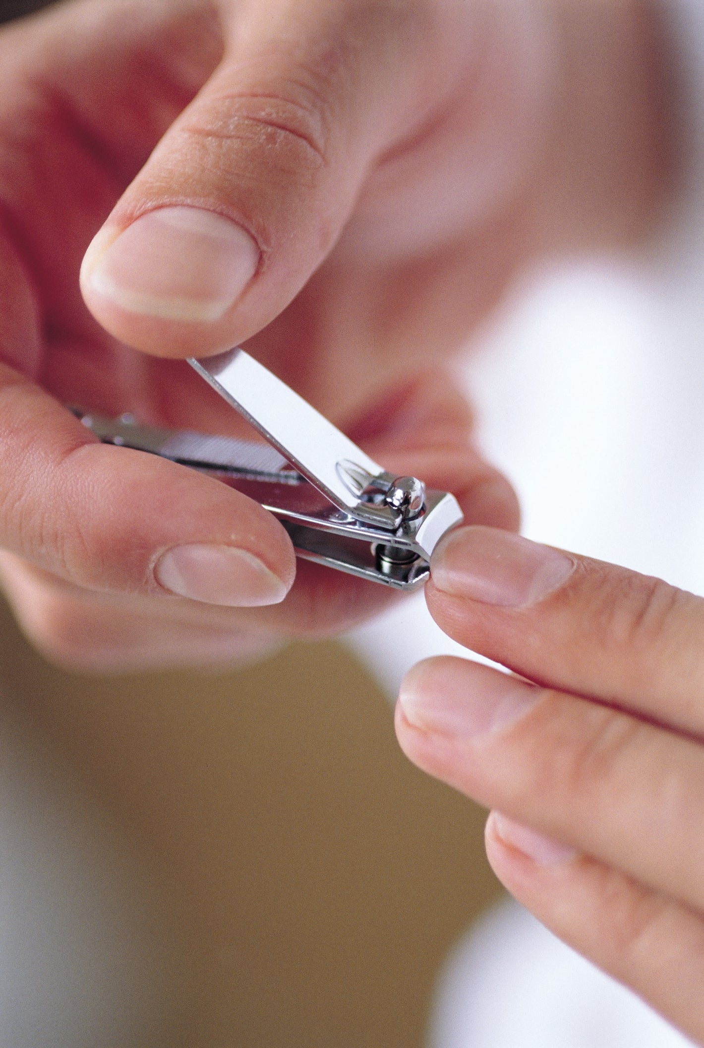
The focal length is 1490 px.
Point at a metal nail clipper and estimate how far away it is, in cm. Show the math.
Location: (306, 478)
Edge pixels: (77, 412), (432, 550)
Size in pixels = sqrt((432 - 77)**2 + (550 - 412)**2) = 381 px
Actual size ~ 4.3 cm
Depth = focal length * actual size / size in pixels = 1490 * 4.3 / 381 = 16.8 cm
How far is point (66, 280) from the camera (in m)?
0.22
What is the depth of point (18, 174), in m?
0.21
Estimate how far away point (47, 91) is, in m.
0.21
